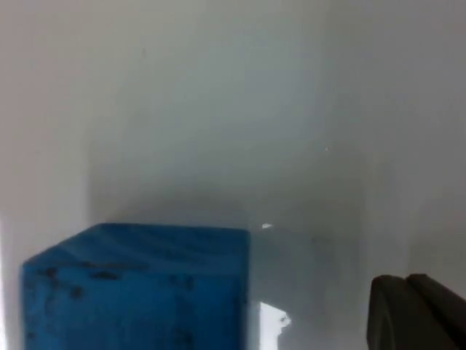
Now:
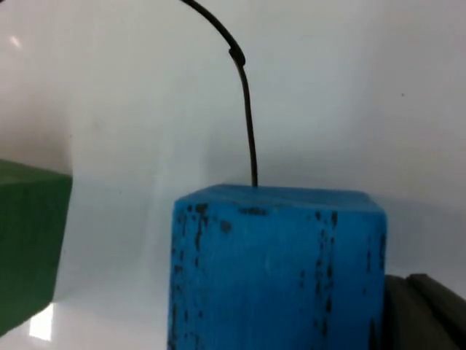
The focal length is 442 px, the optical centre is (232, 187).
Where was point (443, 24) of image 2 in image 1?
[63, 81]
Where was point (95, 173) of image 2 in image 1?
out of view
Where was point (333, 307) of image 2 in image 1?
out of view
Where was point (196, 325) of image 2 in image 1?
out of view
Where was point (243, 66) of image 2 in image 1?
out of view
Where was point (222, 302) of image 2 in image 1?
out of view
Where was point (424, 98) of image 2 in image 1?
[59, 153]
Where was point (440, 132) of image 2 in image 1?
[79, 182]
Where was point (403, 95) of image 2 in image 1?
[41, 151]
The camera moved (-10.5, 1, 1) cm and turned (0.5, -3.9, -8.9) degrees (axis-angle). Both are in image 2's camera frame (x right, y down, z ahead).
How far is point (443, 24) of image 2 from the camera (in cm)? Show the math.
In image 1: (63, 81)
Lens distortion: small
Without the rotation = (63, 81) rotated by (-0.5, 3.9, 8.9) degrees = (114, 65)
Disparity in x = 114 − 443 = -329 px
Pixels from centre = 114 − 232 = -118 px
Depth = (focal length × move right − pixels from centre × move ahead) / disparity = (442 × (-10.5) − (-118) × 1) / (-329) = (-4641 − (-118)) / (-329) = -4523 / (-329) = 13.7 cm
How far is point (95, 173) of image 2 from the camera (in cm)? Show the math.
In image 1: out of view, so can't triangulate
Depth ≈ 16.0 cm
